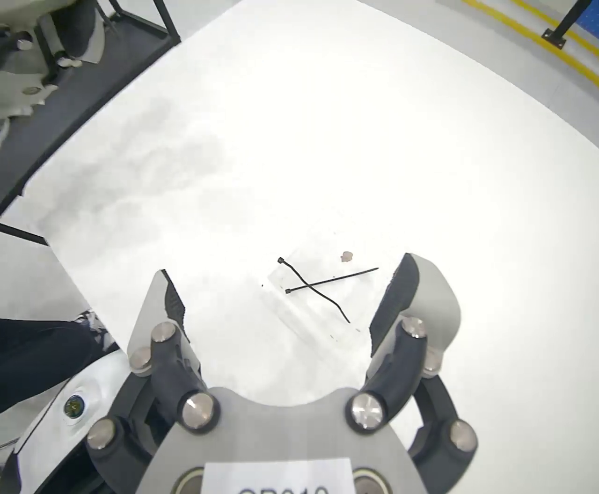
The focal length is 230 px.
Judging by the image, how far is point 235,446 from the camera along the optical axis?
5.0 cm

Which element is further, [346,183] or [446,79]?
[446,79]

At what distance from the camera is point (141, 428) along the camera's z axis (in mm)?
65

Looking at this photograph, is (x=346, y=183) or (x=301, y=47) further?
(x=301, y=47)

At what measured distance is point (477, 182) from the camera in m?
0.278

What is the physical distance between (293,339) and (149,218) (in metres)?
0.220

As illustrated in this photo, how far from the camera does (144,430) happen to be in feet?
0.213

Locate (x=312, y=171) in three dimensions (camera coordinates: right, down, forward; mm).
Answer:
(24, -80, 291)

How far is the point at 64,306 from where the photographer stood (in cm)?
75.0

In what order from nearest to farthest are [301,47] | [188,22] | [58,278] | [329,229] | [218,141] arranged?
1. [329,229]
2. [218,141]
3. [301,47]
4. [58,278]
5. [188,22]

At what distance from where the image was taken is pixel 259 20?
0.368 meters

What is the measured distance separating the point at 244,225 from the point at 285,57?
0.275 metres

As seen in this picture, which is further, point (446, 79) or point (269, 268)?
point (446, 79)

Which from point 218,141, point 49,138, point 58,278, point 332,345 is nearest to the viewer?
point 332,345

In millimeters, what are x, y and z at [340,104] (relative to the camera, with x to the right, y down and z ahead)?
(66, -183, 316)

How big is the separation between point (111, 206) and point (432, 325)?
34.9cm

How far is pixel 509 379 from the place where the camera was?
0.211m

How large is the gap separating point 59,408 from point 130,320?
0.424 m

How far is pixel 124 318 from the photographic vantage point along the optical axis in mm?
237

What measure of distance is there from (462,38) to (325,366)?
4.256ft

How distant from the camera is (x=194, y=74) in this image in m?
0.336

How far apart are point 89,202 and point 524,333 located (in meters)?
0.535

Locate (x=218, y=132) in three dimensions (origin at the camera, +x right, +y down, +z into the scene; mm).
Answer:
(-102, -139, 307)
